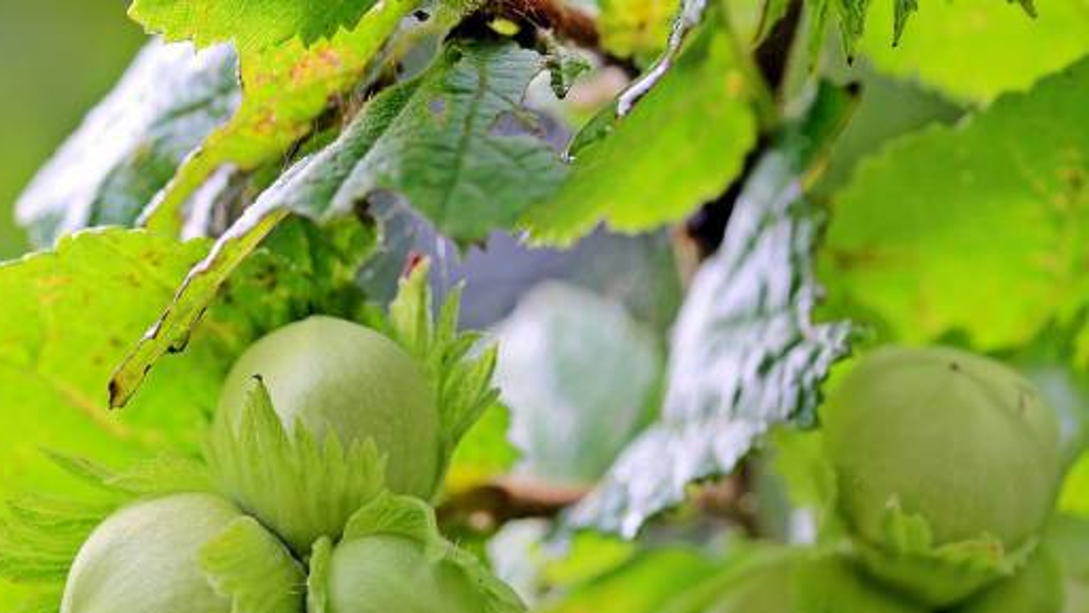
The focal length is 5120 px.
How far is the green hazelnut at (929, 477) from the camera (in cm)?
39.9
